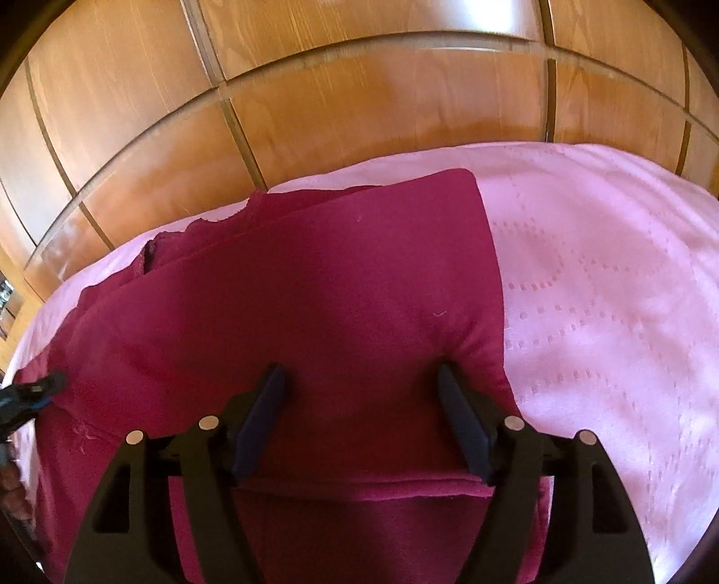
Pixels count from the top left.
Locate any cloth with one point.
(337, 279)

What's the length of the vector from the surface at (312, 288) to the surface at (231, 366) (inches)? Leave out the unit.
2

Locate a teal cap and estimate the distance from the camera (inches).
not in view

